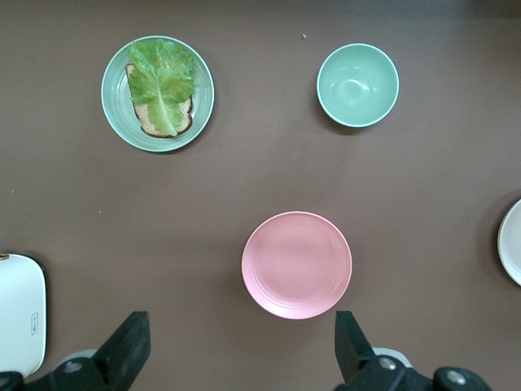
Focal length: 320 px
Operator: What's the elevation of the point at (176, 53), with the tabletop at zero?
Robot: Around 2.4 cm
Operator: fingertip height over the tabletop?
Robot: Around 42.4 cm
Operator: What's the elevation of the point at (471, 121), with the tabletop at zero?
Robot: Around 0.0 cm
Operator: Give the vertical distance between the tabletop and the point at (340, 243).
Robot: Around 2.0 cm
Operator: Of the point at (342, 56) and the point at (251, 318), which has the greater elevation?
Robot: The point at (342, 56)
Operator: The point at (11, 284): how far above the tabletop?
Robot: Around 8.7 cm
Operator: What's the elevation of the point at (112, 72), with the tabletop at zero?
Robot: Around 1.6 cm
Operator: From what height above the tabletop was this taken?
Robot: Around 58.3 cm
